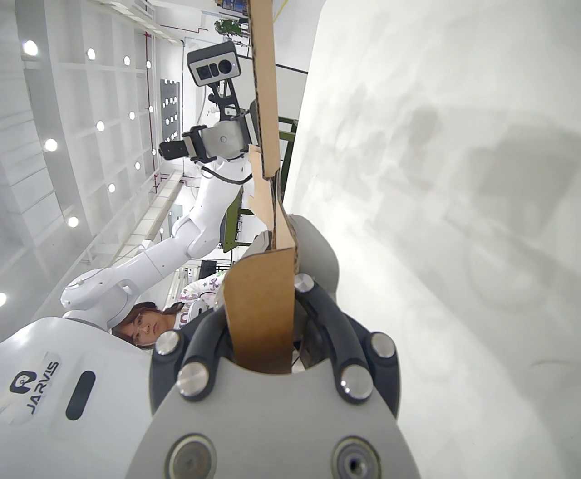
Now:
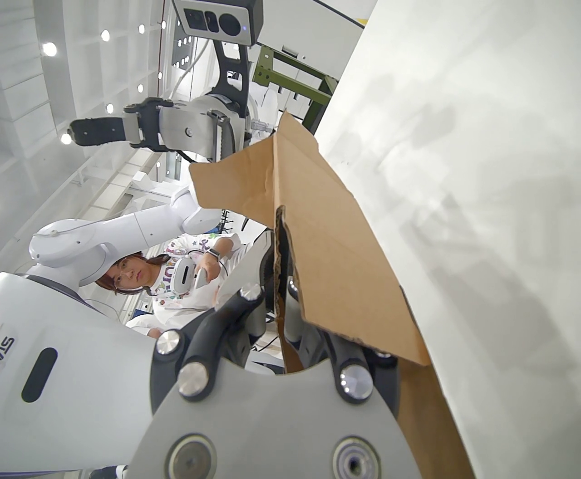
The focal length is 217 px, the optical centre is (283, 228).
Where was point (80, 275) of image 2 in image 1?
[107, 315]
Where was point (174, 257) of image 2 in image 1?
[187, 303]
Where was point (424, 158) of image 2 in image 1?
[361, 149]
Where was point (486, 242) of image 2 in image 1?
[407, 184]
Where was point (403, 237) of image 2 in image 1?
[363, 208]
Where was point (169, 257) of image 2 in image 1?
[182, 304]
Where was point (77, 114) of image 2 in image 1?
[82, 198]
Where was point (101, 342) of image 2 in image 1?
[133, 365]
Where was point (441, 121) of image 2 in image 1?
[365, 120]
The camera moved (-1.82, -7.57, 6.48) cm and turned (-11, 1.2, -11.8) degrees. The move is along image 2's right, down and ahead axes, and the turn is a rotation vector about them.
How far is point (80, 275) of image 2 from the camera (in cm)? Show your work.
In image 1: (107, 315)
Lens distortion: too large to triangulate
Estimated depth ≈ 42.6 cm
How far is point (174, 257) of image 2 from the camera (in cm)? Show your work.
In image 1: (187, 303)
Lens distortion: small
With the camera's turn undone = (187, 303) rotated by (11, -1.2, 11.8) degrees = (176, 239)
Parallax in y = 239 - 257 = -18 px
Pixels from centre = 239 - 228 = 11 px
Depth = (focal length · move down - pixels from centre · move ahead) / parallax = (217 · (-7.57) - 11 · 6.48) / (-18) = (-1642.69 - 71.28) / (-18) = -1713.97 / (-18) = 95.2 cm
